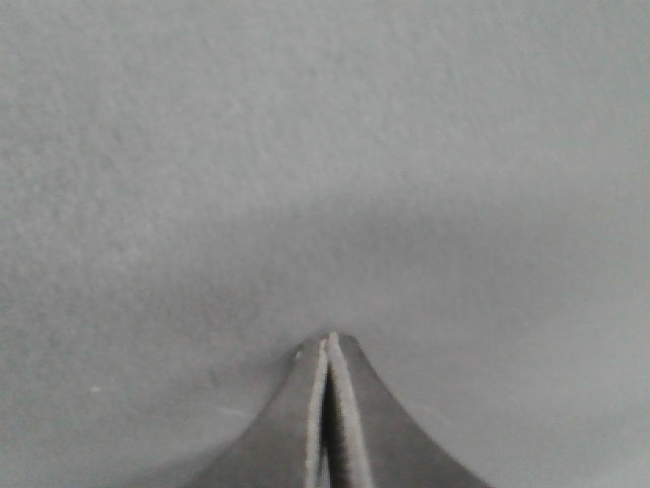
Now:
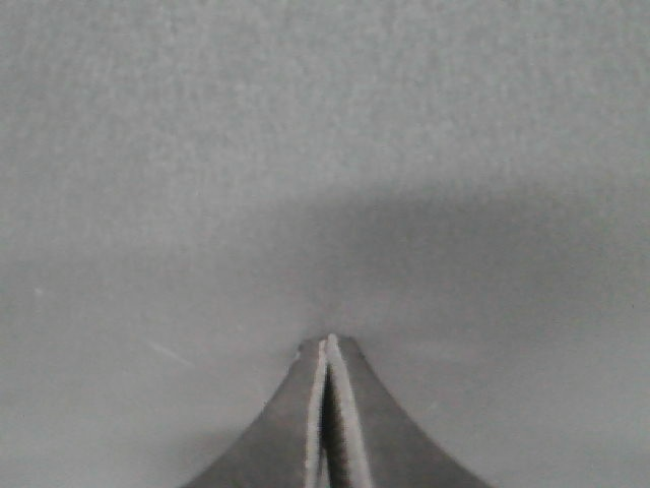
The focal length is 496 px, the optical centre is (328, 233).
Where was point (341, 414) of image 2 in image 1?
on the gripper
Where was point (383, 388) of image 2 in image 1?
on the gripper
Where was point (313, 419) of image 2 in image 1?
on the gripper
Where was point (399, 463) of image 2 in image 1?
on the gripper
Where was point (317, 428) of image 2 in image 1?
on the gripper
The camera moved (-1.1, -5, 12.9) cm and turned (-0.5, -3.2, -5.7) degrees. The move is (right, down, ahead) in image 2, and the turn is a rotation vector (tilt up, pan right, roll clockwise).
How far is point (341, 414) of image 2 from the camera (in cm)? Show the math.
In image 1: it moves with the camera, so can't triangulate
Estimated depth ≈ 8.3 cm
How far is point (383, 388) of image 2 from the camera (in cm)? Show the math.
In image 1: it moves with the camera, so can't triangulate
Estimated depth ≈ 8.9 cm
